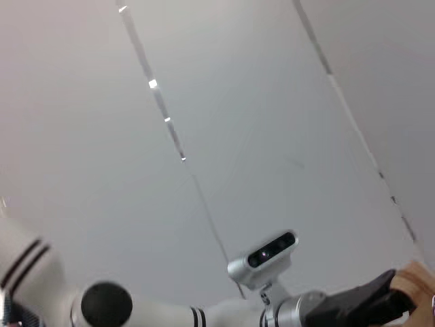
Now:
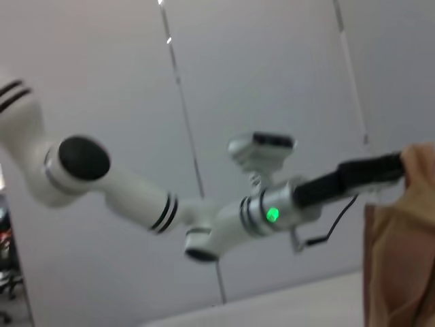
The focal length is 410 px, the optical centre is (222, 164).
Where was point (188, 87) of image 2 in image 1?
[201, 182]
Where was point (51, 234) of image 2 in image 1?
out of view
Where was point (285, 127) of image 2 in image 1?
[304, 199]
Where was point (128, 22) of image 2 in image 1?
[134, 135]
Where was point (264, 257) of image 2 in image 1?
out of view
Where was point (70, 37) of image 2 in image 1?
[84, 162]
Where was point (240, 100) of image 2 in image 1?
[254, 183]
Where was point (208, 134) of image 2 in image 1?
[230, 223]
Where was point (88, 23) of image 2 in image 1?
[99, 145]
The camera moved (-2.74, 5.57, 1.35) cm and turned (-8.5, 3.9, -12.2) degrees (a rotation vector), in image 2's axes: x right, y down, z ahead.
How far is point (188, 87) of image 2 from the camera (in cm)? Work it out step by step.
Match in image 1: (201, 182)
Lens distortion: small
Without the rotation = (201, 182) rotated by (8.5, -3.9, 12.2) degrees = (176, 113)
Disparity in y = 113 − 87 = 26 px
Pixels from centre = 113 − 164 = -51 px
Depth = (focal length × move down − pixels from centre × move ahead) / disparity = (410 × 5.57 − (-51) × 1.35) / 26 = (2283.7 − (-68.85)) / 26 = 2352.55 / 26 = 90.5 cm
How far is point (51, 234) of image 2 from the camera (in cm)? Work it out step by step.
Match in image 1: out of view, so can't triangulate
Estimated depth ≈ 84.8 cm
